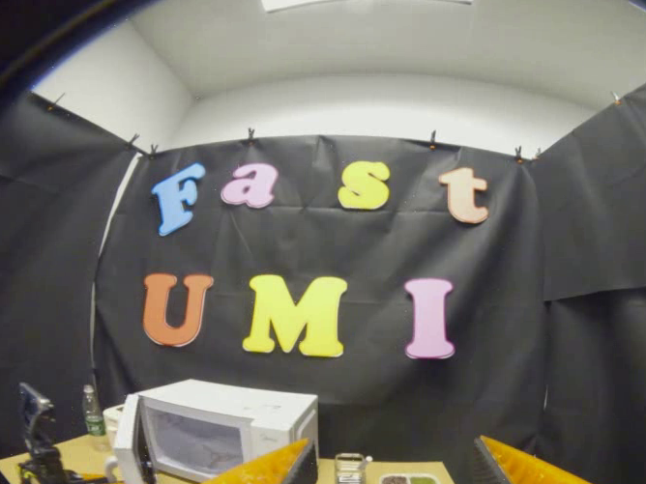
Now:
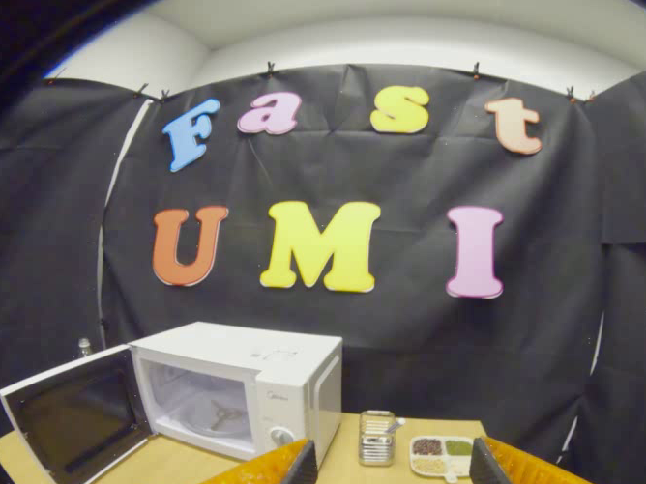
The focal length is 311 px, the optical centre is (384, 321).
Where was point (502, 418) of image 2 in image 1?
[461, 461]
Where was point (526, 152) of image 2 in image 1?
[474, 221]
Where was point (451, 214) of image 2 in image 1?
[407, 286]
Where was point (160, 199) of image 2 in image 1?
[149, 262]
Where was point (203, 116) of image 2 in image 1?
[189, 181]
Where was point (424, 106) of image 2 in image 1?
[385, 182]
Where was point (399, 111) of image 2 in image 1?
[363, 187]
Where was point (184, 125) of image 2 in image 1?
[171, 188]
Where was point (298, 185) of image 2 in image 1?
[275, 258]
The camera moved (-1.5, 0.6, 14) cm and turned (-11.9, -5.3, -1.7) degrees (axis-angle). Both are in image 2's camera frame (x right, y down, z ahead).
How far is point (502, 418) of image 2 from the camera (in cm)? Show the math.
Match in image 1: (461, 461)
Lens distortion: too large to triangulate
Depth by eye ≈ 87.2 cm
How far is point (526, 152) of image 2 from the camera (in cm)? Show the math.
Match in image 1: (474, 221)
Lens distortion: too large to triangulate
Depth by eye ≈ 77.0 cm
